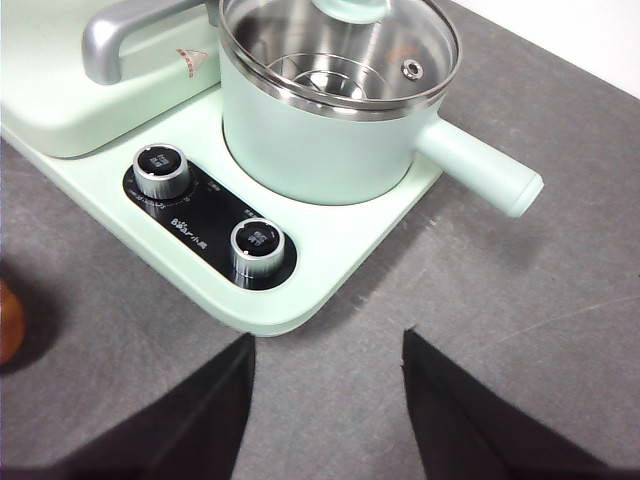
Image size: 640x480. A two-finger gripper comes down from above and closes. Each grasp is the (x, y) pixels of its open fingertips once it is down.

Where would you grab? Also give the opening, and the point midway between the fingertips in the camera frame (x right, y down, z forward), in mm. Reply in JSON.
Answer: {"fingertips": [[156, 137], [161, 225]], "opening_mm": 78, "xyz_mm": [-113, -40, 304]}

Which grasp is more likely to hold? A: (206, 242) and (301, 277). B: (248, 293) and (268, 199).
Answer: A

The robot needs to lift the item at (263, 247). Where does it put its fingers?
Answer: [[214, 247], [299, 256]]

